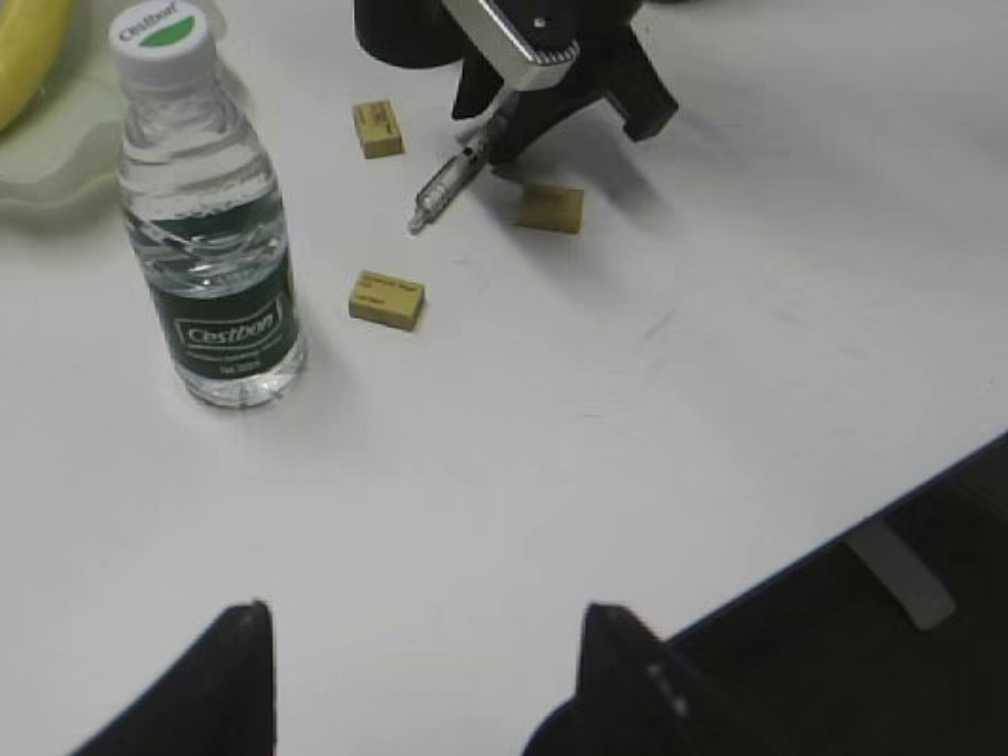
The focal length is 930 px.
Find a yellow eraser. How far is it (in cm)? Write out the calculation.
Location: (391, 302)
Opposite edges: (354, 291), (420, 309)
Size in the image = √((420 - 354)² + (309 - 291)²) = 68 px
Physical size ≈ 3.3 cm
Distance = focal length · physical size / size in the image = 930 · 3.3 / 68 = 45.1 cm
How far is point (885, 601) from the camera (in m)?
1.114
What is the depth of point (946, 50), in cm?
55.1
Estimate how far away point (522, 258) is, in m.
0.464
